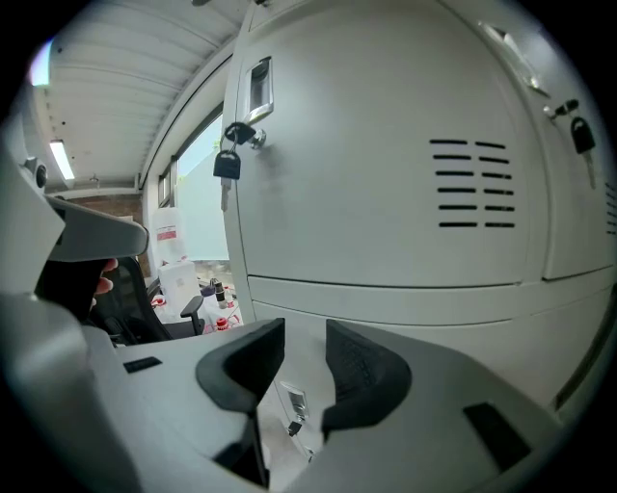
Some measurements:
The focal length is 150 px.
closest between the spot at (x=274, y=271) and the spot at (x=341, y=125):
spot at (x=341, y=125)
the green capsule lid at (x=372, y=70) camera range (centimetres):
No green capsule lid visible
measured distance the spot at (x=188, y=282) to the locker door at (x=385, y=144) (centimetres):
143
